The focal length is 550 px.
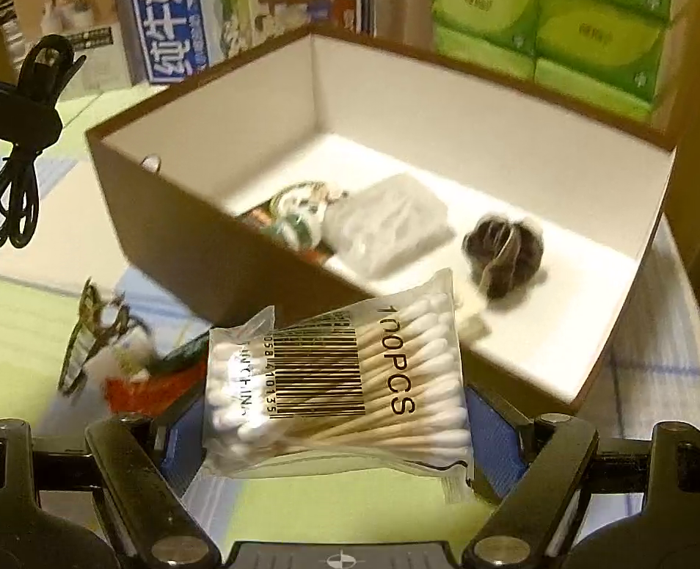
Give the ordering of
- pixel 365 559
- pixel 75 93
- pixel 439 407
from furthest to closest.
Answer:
pixel 75 93 → pixel 439 407 → pixel 365 559

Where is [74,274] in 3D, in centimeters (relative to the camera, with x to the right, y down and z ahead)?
(-22.1, -0.6, 40.3)

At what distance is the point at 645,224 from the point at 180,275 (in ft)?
1.113

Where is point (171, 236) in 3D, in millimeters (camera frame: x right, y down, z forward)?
(-109, -29, 323)

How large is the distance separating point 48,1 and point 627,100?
639 mm

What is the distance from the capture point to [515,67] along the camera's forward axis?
20.10 inches

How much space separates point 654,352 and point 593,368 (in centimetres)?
18.4

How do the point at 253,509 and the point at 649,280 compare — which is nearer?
the point at 253,509

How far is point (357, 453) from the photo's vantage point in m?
0.123

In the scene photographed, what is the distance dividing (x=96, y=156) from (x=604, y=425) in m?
0.369

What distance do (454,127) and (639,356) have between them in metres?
0.234

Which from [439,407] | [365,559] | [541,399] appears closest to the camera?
[365,559]

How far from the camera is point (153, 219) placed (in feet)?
1.076

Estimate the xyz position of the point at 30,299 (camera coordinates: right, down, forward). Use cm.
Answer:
(-25.3, 1.4, 38.4)

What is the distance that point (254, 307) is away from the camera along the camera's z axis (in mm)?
305

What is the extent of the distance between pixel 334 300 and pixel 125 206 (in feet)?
0.612

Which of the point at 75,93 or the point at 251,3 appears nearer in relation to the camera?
the point at 251,3

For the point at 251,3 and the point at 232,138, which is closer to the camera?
the point at 232,138

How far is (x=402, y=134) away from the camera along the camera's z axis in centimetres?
47.6

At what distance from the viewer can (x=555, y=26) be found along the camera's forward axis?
0.446 meters

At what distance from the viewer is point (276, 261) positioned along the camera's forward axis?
25.9 cm

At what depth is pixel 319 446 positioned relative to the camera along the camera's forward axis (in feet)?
0.401

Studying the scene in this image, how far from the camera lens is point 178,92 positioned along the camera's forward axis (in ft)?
1.245
